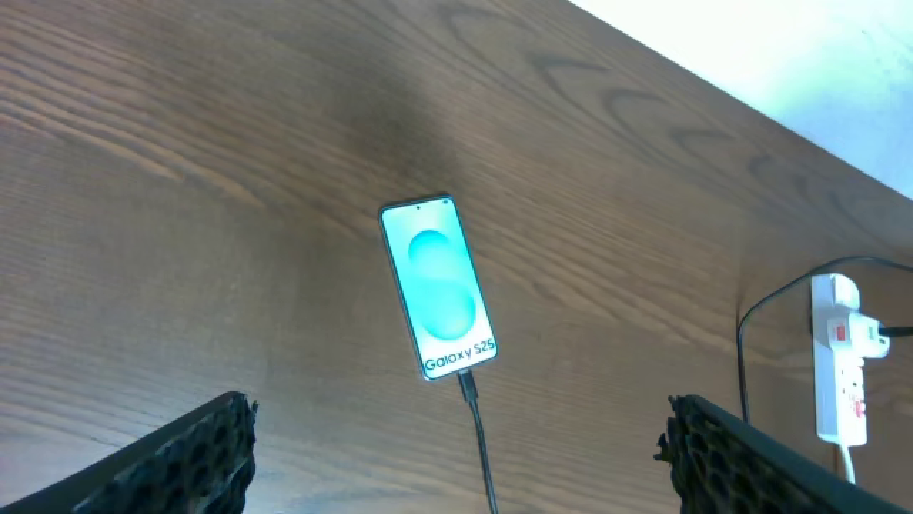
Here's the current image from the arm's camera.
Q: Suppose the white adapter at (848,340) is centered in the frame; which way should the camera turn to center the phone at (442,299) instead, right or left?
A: left
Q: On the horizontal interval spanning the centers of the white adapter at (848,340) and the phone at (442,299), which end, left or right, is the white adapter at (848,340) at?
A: right
